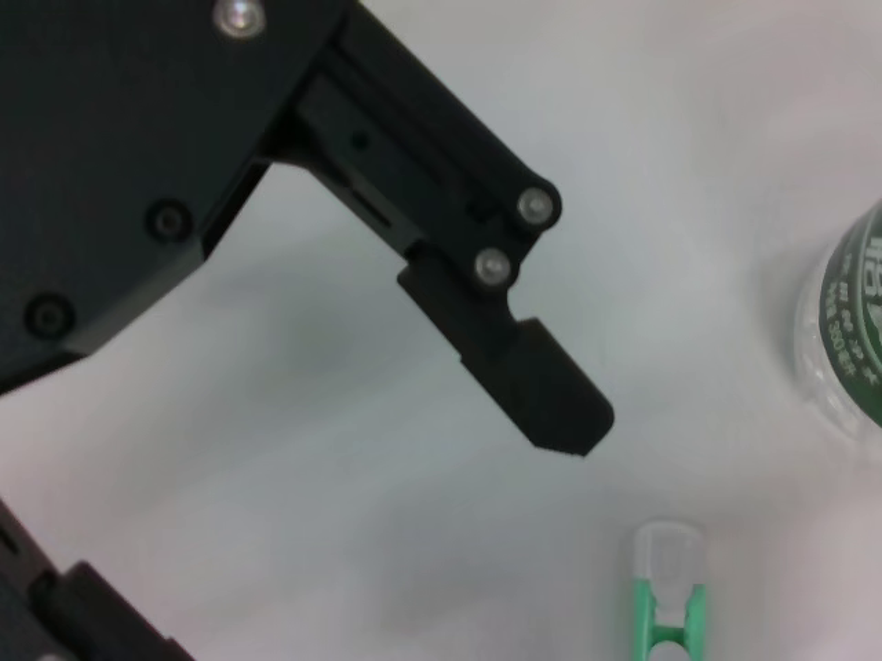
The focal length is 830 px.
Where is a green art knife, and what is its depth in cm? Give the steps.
Position in the image: (667, 606)
Edges: (634, 590), (706, 590)
Size in pixels = 706 - 634 = 72 px
Actual size ~ 1.5 cm
Distance = focal length * actual size / size in pixels = 830 * 1.5 / 72 = 17.3 cm
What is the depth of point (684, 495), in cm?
19.5
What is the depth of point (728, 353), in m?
0.20
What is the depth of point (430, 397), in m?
0.20
